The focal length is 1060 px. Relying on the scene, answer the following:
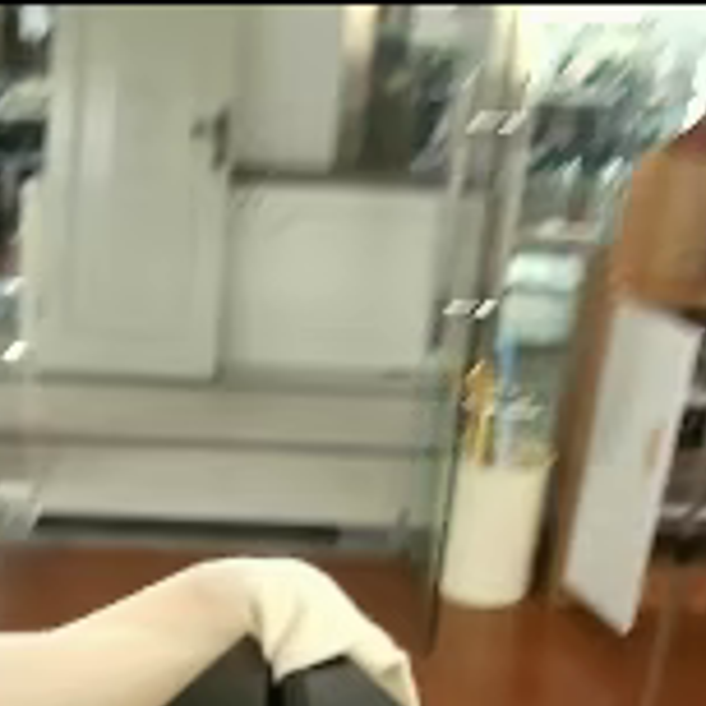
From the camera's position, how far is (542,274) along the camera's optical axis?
2.57m

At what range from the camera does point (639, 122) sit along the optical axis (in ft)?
7.94

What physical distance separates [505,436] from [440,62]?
90.7cm

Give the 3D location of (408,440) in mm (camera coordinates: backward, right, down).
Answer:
(-2751, 143, 228)

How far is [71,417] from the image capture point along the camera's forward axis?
276.0 cm

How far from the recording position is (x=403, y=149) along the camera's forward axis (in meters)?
2.48

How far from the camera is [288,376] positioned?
271.4 cm

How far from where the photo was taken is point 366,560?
2.87m

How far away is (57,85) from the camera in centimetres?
245.9

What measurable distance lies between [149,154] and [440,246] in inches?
28.33

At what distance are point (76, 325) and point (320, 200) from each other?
0.70 metres

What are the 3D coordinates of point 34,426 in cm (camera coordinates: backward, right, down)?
(-276.5, -84.9, 19.5)

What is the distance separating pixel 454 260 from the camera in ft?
8.45

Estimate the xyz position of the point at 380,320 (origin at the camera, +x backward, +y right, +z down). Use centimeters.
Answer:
(-264.9, 6.7, -7.9)

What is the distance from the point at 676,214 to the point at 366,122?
704 millimetres

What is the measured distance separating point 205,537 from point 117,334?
61.6cm

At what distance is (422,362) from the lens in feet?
8.77

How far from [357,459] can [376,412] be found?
0.14 meters
